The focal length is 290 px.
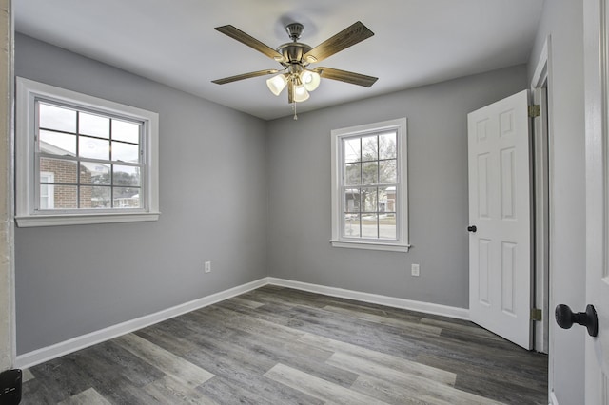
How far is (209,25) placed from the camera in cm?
220

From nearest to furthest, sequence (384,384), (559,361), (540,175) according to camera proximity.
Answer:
(559,361) < (384,384) < (540,175)

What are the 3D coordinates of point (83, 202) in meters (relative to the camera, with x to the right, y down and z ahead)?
(-2.01, 0.00, 2.66)

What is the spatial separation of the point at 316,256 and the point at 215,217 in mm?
1482

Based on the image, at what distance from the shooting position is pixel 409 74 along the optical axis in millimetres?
3043

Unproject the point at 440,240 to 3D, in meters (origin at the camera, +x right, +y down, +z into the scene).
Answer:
(1.50, 0.42, 3.26)

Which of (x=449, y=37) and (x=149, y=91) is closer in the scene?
(x=449, y=37)

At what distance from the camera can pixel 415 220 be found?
3.42 meters

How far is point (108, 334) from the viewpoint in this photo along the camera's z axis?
108 inches

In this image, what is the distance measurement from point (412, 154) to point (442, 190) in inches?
21.1

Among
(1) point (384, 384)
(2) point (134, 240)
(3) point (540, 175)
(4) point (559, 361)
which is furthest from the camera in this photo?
(2) point (134, 240)

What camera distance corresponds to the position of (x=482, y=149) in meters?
2.81

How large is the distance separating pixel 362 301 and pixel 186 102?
3248 millimetres

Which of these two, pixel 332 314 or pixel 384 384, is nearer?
pixel 384 384

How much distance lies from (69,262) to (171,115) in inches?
70.2

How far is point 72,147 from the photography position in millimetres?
2594

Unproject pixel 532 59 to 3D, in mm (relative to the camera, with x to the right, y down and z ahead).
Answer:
(1956, -1229, 2520)

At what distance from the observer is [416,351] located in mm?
2447

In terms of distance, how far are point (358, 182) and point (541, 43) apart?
225 centimetres

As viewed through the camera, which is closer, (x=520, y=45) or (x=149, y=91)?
(x=520, y=45)

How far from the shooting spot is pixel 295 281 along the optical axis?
4.34 meters

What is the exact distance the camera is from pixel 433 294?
3291 millimetres

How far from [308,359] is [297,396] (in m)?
0.46
